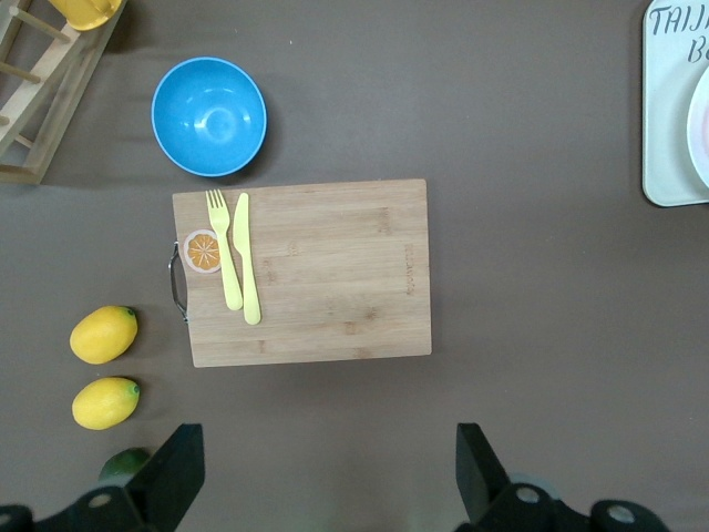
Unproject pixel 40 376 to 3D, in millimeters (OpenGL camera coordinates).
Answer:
(-447, -149, -599)

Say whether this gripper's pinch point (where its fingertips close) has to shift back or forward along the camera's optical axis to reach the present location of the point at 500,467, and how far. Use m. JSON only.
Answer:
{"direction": "back", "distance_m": 0.044}

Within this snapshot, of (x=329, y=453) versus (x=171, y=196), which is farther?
(x=329, y=453)

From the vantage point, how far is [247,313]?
0.573 meters

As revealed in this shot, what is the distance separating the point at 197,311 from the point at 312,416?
21.8 centimetres

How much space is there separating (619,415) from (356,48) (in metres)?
0.630

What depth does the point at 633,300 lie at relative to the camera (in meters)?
0.595

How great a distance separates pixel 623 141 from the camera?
56.2 centimetres

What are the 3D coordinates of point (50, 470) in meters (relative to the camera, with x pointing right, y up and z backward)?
(-0.449, -0.291, -0.621)

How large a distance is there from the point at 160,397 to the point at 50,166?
34.1 cm

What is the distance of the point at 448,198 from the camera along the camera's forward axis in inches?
22.46

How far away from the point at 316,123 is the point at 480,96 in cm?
21.4

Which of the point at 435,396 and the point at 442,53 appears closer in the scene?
the point at 442,53

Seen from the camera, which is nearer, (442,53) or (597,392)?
(442,53)

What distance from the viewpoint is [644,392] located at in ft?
2.023

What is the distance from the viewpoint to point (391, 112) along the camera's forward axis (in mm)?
552

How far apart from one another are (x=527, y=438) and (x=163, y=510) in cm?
61.6

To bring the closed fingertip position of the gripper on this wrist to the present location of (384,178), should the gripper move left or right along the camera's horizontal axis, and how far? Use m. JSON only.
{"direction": "right", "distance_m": 0.046}

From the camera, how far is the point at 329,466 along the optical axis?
24.70 inches

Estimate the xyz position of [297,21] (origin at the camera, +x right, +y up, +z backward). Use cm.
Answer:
(-7.6, 31.2, -53.3)

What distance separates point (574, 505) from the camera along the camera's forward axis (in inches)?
25.33

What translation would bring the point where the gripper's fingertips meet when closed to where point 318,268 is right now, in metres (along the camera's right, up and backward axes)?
(-0.042, 0.065, -0.406)

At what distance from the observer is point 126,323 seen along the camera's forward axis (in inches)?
21.78

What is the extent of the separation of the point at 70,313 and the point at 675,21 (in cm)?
88.2

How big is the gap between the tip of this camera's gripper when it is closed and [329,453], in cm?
50.4
